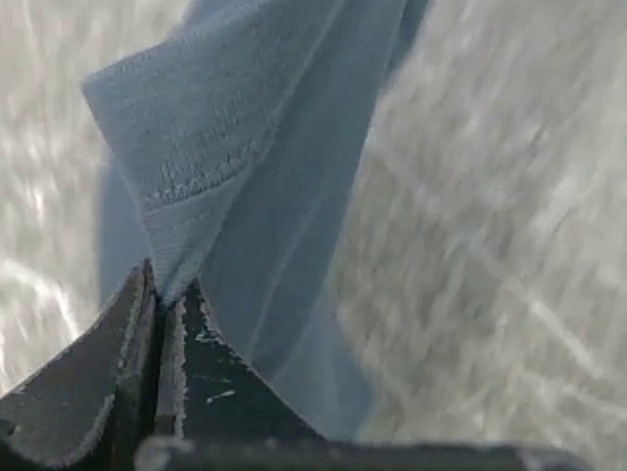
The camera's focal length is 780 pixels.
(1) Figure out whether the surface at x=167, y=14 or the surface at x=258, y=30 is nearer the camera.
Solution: The surface at x=258, y=30
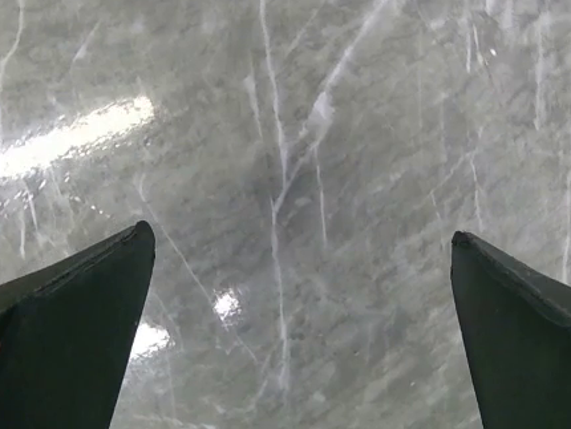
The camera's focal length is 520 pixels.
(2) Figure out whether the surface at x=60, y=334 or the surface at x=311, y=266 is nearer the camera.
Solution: The surface at x=60, y=334
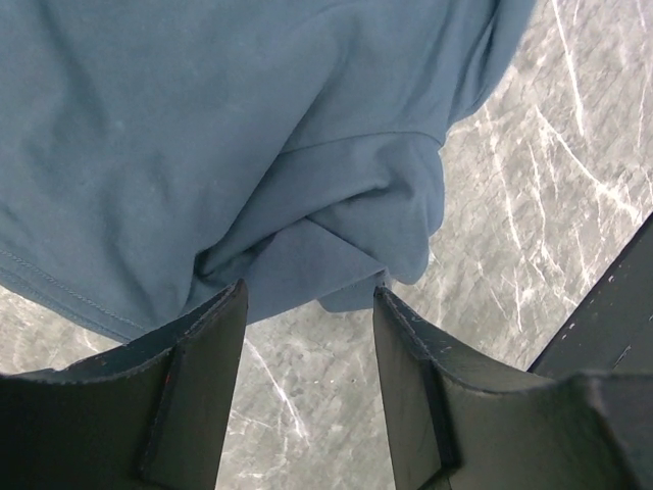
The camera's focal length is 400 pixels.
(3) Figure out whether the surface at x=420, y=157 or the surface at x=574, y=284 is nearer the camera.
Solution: The surface at x=420, y=157
